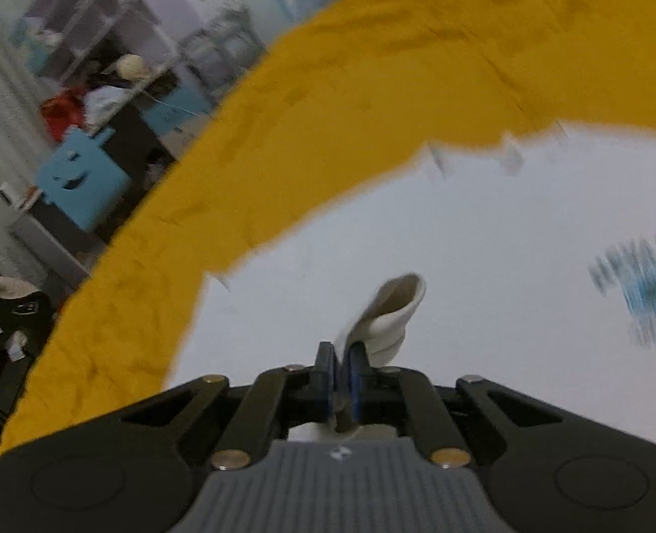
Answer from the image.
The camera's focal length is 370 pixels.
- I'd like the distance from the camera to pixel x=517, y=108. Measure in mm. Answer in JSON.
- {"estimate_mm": 405}
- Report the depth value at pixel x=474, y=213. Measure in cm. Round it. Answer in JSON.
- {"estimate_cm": 32}
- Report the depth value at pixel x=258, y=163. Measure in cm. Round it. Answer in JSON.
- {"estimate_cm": 65}
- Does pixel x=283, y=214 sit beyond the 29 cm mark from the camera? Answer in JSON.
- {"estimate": true}
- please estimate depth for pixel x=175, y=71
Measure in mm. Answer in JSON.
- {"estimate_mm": 1655}
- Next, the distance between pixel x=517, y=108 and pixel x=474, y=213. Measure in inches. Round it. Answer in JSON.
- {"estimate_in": 8}
